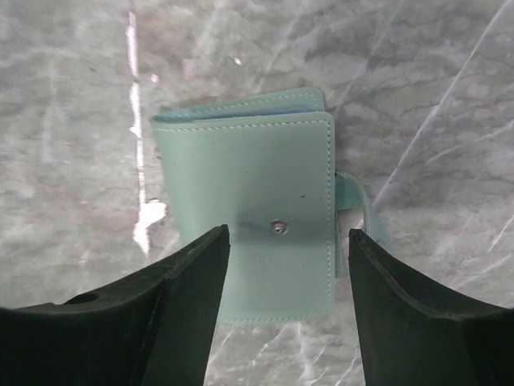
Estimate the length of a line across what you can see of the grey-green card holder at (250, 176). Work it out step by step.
True size ≈ 11.8 cm
Edges: (221, 102), (321, 314)
Apparent size = √((321 - 221)² + (314 - 102)²) = 234 px
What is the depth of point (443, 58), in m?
0.154
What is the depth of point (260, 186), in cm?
15.8
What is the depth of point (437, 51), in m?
0.153
